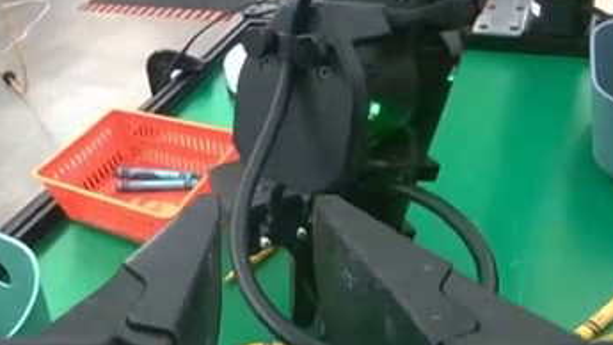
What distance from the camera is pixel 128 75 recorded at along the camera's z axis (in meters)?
2.51

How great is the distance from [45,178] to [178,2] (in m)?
2.87

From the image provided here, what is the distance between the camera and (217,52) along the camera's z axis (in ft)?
2.28

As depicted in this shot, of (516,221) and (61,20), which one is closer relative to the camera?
(516,221)

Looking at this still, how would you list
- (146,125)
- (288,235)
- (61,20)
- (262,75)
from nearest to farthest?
(262,75), (288,235), (146,125), (61,20)

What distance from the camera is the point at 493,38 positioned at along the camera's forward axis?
0.65 metres

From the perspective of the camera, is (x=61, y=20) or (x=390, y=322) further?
(x=61, y=20)

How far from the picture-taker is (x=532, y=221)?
456 millimetres

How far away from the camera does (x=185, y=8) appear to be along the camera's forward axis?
9.942ft

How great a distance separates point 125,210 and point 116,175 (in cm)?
10.7

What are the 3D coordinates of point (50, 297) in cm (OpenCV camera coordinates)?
(-19.8, 9.7, 42.9)

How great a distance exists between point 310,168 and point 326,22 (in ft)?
0.20

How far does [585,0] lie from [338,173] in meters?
0.50

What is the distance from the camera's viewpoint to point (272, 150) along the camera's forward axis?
247 mm

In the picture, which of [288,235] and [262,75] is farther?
[288,235]

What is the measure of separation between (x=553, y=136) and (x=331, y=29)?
36.3 centimetres

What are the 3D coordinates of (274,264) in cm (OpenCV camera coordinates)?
(-2.6, 6.9, 44.7)

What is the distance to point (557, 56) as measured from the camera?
0.63 m

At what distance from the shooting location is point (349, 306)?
0.290 feet

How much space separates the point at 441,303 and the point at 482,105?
535 millimetres

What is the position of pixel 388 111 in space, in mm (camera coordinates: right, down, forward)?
(33, -26, 248)

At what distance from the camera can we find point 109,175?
1.736 ft

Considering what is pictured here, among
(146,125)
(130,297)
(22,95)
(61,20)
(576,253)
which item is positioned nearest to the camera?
(130,297)
